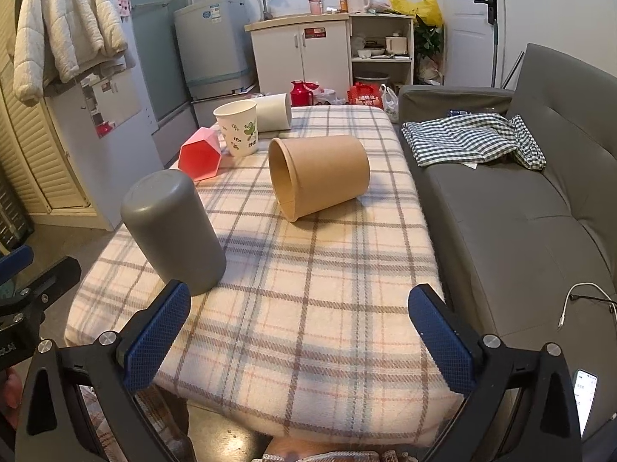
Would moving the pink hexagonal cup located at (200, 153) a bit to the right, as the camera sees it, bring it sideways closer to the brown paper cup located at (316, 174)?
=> yes
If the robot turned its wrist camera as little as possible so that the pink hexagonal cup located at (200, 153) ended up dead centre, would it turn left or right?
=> left
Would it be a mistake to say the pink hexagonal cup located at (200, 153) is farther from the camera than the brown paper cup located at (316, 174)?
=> no
